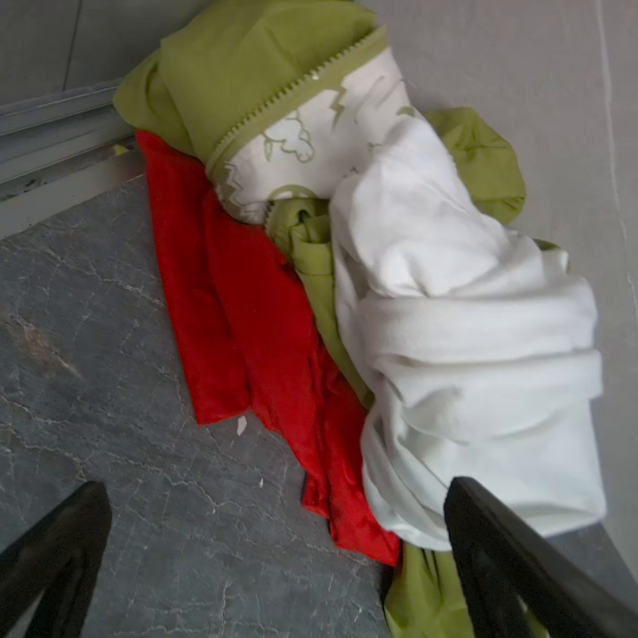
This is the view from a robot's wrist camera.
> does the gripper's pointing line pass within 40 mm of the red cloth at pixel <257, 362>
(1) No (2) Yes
2
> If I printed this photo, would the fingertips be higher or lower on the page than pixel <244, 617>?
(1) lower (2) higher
2
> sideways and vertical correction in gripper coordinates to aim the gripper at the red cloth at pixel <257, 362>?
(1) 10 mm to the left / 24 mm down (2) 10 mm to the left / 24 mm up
1
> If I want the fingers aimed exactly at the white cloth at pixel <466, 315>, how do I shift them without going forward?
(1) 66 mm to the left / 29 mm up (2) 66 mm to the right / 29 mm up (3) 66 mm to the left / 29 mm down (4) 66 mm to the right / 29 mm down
2
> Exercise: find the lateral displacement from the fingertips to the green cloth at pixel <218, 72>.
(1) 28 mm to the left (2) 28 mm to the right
1
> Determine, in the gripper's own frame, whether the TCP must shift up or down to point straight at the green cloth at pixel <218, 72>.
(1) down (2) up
2
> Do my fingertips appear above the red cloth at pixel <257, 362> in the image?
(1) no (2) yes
1
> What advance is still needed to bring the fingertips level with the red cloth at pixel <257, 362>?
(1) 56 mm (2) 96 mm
2
